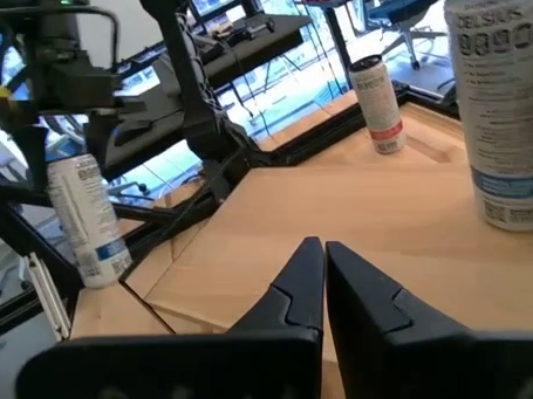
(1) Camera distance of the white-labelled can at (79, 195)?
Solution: 424 millimetres.
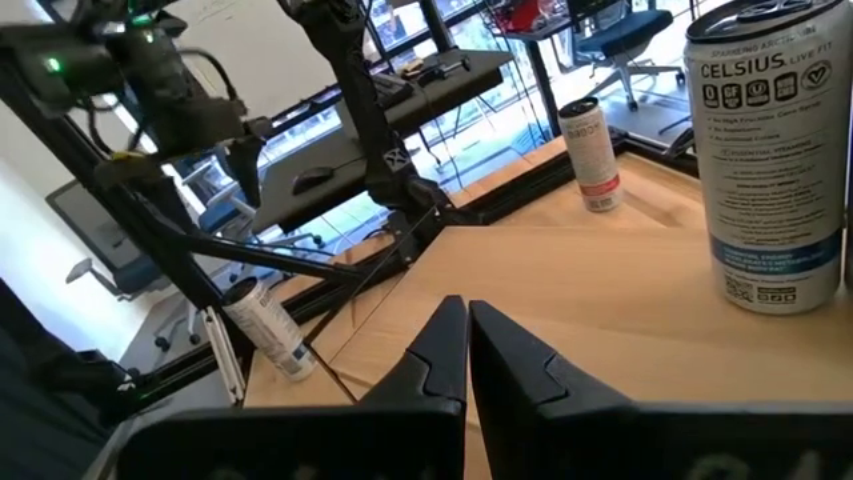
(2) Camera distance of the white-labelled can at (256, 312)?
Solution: 561 millimetres.
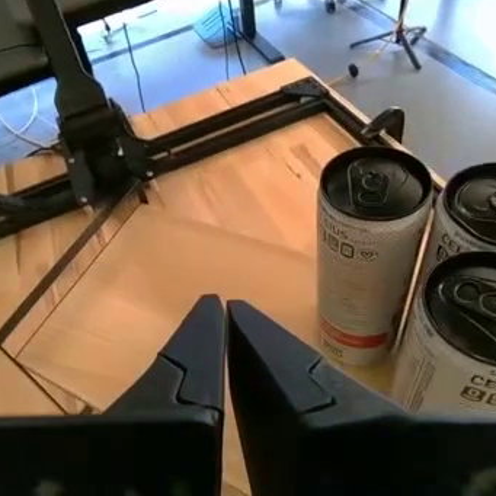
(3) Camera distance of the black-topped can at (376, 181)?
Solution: 242 millimetres.
